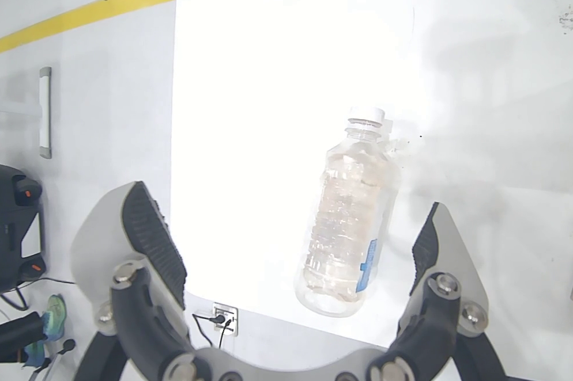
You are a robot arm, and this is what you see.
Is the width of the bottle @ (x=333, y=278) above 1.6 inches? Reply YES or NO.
YES
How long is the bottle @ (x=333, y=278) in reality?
approx. 8.4 inches
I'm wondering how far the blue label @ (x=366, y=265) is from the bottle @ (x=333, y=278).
approx. 2.3 inches
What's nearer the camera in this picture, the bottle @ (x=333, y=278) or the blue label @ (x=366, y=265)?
the blue label
